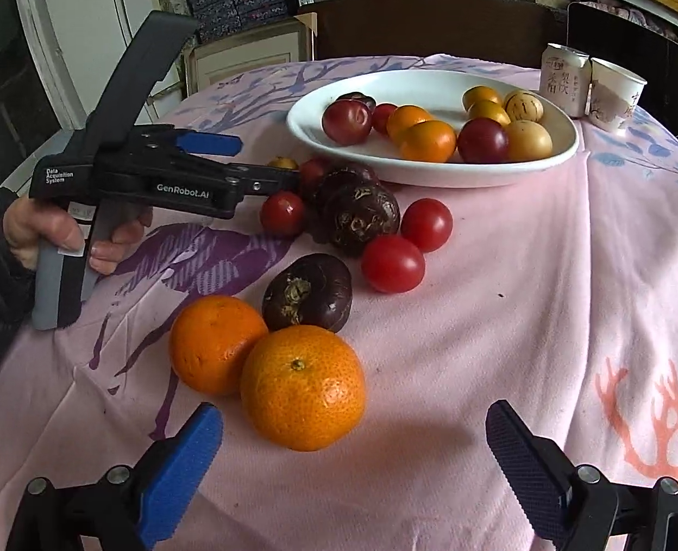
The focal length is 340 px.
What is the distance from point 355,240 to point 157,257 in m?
0.157

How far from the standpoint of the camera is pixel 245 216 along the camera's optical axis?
238mm

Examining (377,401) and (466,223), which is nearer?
(377,401)

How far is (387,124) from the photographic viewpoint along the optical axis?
9.77 inches

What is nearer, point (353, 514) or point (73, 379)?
point (353, 514)

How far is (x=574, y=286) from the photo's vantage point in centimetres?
15.0

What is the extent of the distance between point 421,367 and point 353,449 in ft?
0.152

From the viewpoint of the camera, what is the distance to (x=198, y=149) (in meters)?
0.244

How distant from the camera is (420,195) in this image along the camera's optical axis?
0.726ft

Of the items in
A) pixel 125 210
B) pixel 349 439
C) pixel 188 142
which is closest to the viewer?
pixel 349 439

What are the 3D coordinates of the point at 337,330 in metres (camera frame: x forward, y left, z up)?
(0.154, 0.001, -0.025)

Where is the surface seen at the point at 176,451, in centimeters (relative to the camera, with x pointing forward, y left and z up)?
(7.5, 4.6, -4.7)

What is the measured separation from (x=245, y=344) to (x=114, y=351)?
11.7 cm

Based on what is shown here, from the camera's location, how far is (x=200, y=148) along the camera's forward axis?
0.244 meters

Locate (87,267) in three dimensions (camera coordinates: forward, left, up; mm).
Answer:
(180, 171, 11)

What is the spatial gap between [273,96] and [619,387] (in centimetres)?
51.0

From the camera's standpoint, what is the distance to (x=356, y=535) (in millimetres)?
92

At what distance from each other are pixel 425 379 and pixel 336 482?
2.25 inches

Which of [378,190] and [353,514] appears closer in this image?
[353,514]

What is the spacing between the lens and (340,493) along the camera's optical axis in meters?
0.105

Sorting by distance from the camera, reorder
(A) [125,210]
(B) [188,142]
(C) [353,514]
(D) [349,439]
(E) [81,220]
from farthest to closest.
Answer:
(B) [188,142] > (A) [125,210] > (E) [81,220] > (D) [349,439] > (C) [353,514]

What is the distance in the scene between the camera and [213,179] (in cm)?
15.3

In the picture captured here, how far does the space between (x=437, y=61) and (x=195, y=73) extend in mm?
1238
